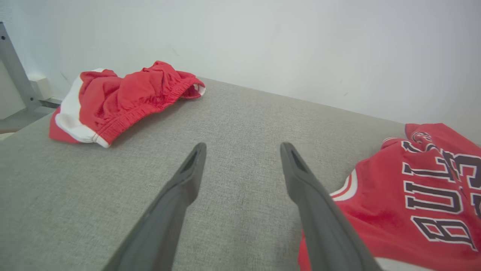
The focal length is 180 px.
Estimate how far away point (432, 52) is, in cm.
48.3
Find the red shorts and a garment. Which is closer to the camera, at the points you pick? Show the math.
Red shorts: pixel (124, 97), depth ≈ 23.4 cm
Garment: pixel (413, 195), depth ≈ 18.0 cm
Compare the depths: 18.0 < 23.4
Closer: garment
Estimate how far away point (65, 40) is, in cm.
61.2
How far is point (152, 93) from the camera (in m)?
0.255
